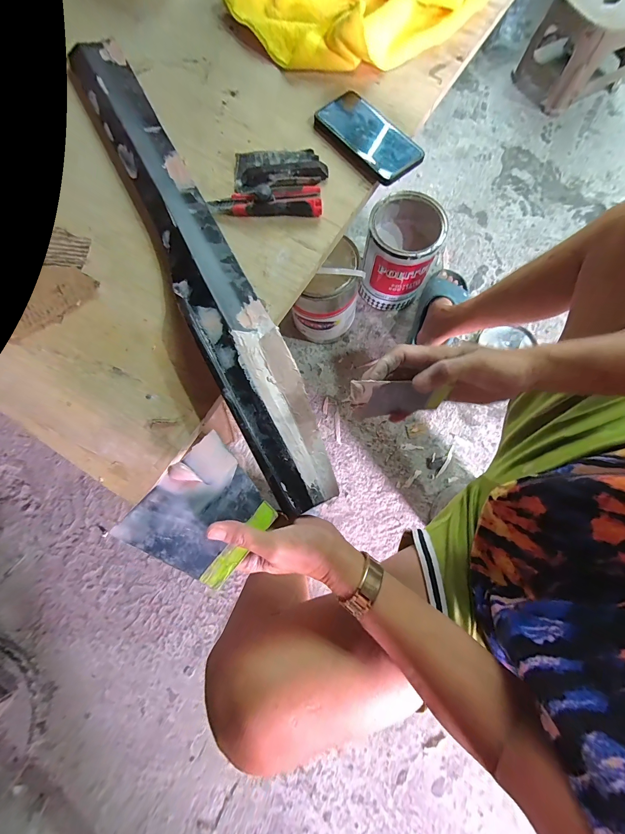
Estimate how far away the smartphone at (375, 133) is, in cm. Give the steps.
Opposite edges: (326, 104), (406, 173)
Real size across the line of sight ≈ 15.5 cm
Size in the image = sqrt((406 - 326)^2 + (173 - 104)^2) = 106 px
Focal length ≈ 320 px
Depth = focal length * real size / size in the image = 320 * 15.5 / 106 = 46.8 cm
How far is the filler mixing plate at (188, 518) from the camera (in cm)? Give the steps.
Opposite edges: (215, 431), (116, 538)
Real size across the line of sight ≈ 12.9 cm
Size in the image = sqrt((215 - 116)^2 + (538 - 431)^2) = 146 px
Depth = focal length * real size / size in the image = 320 * 12.9 / 146 = 28.3 cm
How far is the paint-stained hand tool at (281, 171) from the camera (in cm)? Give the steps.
Opposite edges: (234, 173), (325, 164)
Real size across the line of sight ≈ 13.1 cm
Size in the image = sqrt((325 - 234)^2 + (173 - 164)^2) = 91 px
Depth = focal length * real size / size in the image = 320 * 13.1 / 91 = 46.1 cm
